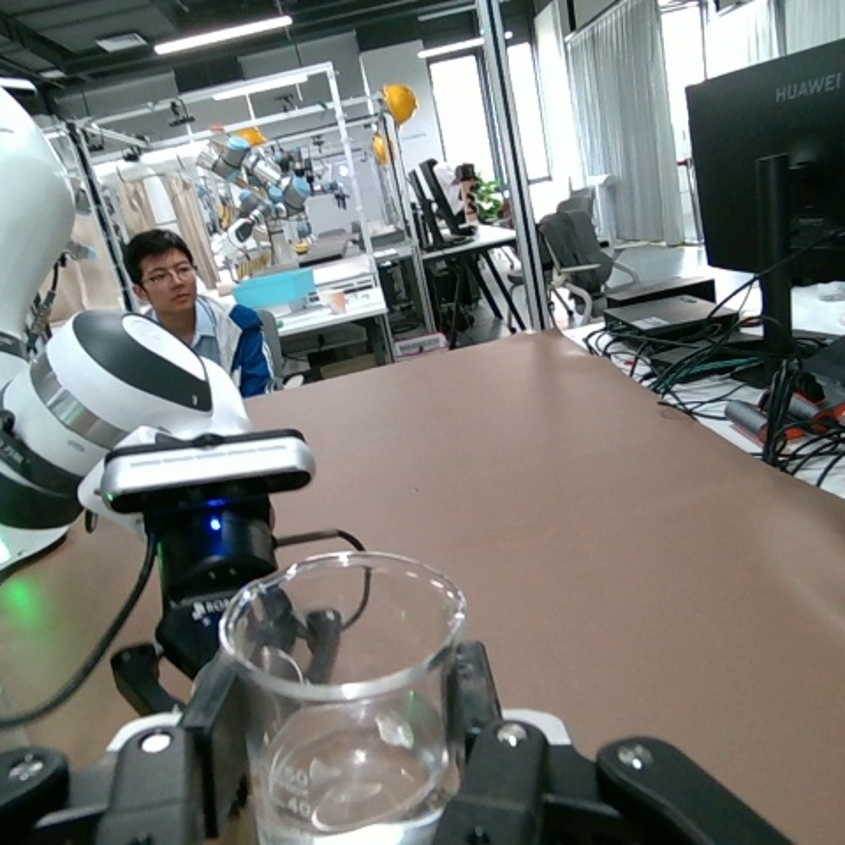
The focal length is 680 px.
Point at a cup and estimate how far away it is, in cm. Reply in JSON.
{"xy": [342, 641], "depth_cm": 16.8}
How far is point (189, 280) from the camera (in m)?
1.928
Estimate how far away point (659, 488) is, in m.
0.793
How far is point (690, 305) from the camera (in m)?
1.386
